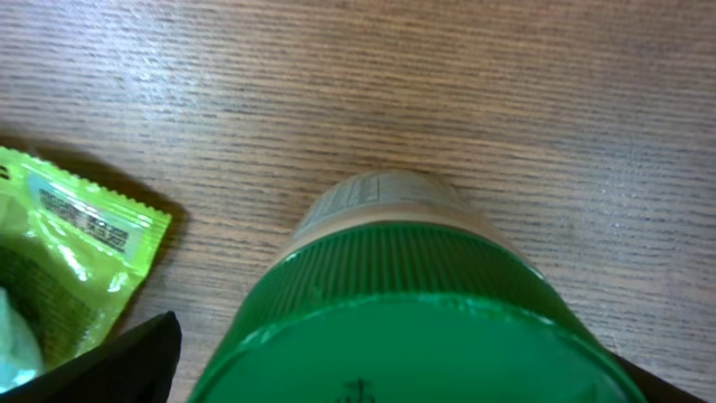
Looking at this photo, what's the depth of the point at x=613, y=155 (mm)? 116 millimetres
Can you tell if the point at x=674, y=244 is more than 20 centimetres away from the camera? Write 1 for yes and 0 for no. 0
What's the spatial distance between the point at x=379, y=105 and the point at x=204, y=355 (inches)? 4.6 inches
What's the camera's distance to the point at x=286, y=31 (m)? 0.113 metres
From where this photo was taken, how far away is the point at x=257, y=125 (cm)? 12.0 centimetres
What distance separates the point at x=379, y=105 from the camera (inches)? 4.6 inches
